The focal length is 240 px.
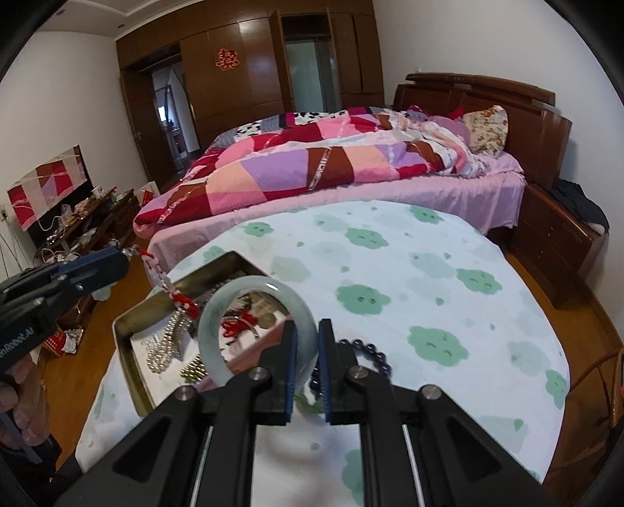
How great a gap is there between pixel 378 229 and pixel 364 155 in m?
0.655

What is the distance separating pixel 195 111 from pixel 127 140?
0.999 m

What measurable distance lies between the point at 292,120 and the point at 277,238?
70.07 inches

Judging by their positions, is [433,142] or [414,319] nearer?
[414,319]

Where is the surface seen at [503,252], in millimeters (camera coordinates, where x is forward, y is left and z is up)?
(1063, -1192, 80)

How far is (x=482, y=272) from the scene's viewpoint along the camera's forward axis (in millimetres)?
263

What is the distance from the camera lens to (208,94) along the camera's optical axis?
2.291m

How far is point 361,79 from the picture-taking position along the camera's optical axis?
241.6 cm

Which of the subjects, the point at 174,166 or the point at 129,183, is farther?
the point at 174,166

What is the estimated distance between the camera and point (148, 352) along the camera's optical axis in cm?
23.5

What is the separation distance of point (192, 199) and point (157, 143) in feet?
10.607

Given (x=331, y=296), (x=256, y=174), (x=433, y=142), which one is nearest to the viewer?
(x=331, y=296)

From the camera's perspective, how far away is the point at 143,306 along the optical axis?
0.814 feet

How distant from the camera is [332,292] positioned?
0.961 ft

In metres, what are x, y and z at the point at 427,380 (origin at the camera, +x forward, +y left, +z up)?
(0.188, -0.118, -0.109)

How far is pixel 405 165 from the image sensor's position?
2.900 ft

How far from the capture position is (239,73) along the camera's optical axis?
220.6 cm

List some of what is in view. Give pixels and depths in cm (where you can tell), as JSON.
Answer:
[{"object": "round table", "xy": [429, 280], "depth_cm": 27.7}, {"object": "tin", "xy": [129, 353], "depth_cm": 22.0}, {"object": "bed", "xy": [351, 167], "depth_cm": 84.8}, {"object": "dark bead bracelet", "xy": [371, 351]}, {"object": "green bead bracelet", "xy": [304, 404]}, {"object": "pale jade bangle", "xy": [213, 343]}]
